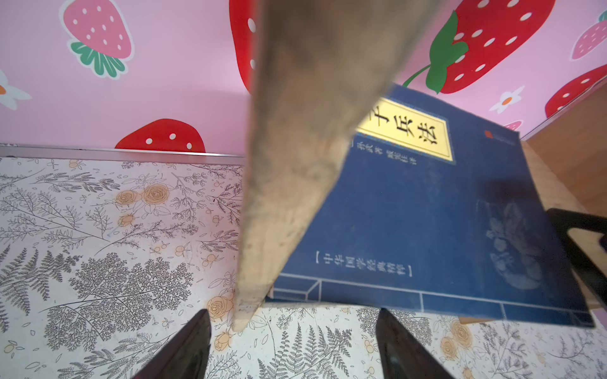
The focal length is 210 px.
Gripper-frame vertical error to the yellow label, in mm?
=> Shift 66 mm up to line up.
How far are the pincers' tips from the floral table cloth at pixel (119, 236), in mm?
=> It's 336 mm.
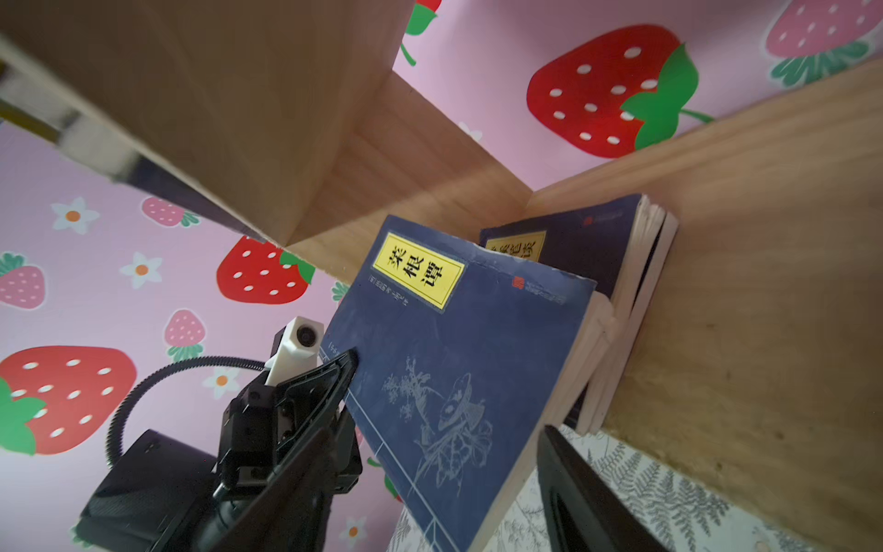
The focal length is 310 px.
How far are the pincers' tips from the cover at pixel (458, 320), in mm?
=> It's 82 mm.
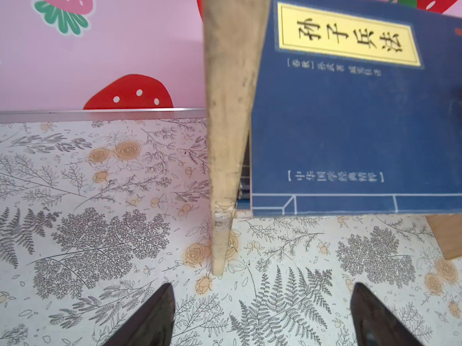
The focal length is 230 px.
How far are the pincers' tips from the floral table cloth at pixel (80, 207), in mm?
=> It's 345 mm.
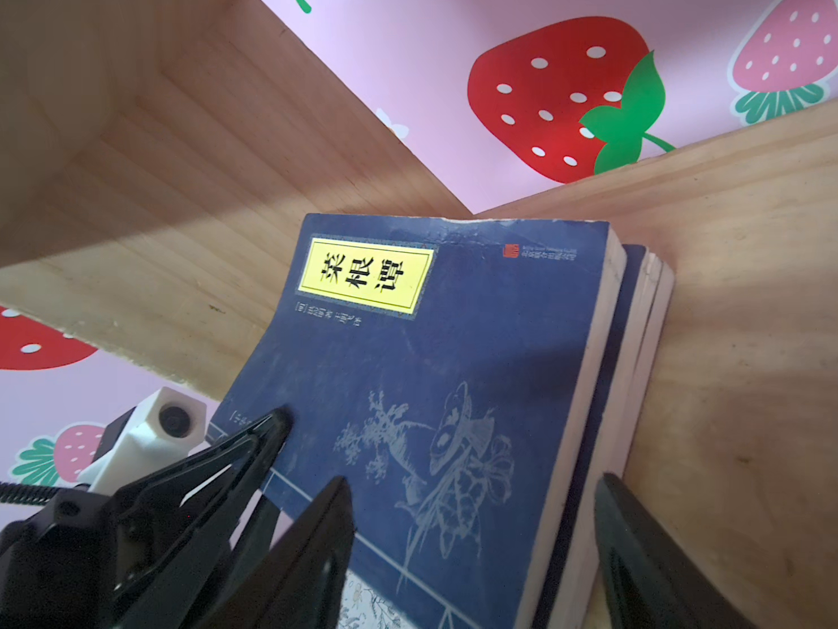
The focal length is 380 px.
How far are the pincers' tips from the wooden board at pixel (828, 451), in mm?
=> It's 91 mm.
